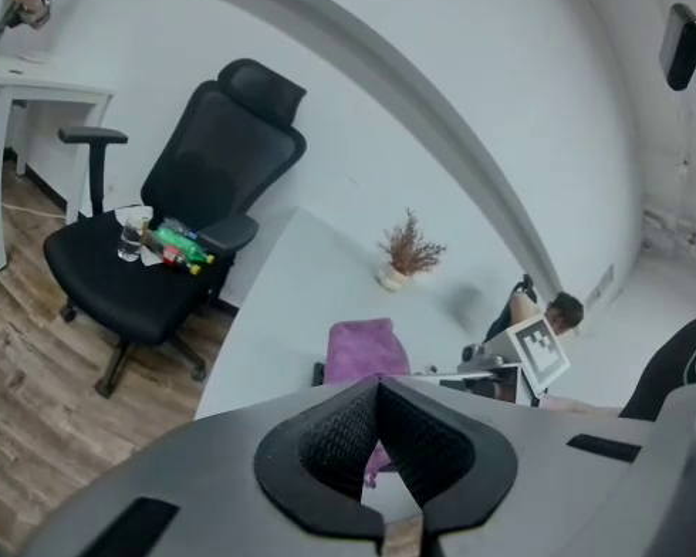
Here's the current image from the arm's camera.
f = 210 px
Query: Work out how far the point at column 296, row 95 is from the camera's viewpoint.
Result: 624 millimeters
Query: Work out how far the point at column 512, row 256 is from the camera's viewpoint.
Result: 1217 millimeters
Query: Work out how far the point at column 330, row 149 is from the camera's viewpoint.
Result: 837 millimeters
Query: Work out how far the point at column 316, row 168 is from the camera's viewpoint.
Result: 868 millimeters
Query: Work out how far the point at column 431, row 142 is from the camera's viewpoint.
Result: 849 millimeters
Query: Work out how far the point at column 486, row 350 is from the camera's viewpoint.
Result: 196 millimeters
